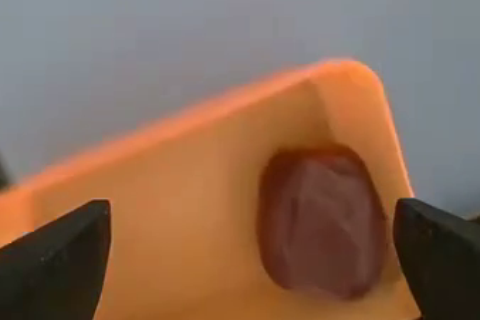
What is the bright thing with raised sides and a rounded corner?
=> It is an orange tray or shallow container.
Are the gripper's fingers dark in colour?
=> Yes, both gripper fingers are dark.
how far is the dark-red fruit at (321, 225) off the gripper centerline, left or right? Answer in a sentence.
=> To line the gripper up with the dark-red fruit at (321, 225), it needs to move 4.9cm right.
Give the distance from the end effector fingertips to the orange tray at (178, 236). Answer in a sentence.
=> Distance from the claw tips to the orange tray at (178, 236) is estimated at 18.3cm.
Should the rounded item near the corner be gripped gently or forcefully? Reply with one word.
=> Gently
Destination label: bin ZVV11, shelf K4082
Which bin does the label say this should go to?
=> Bin ZVV11
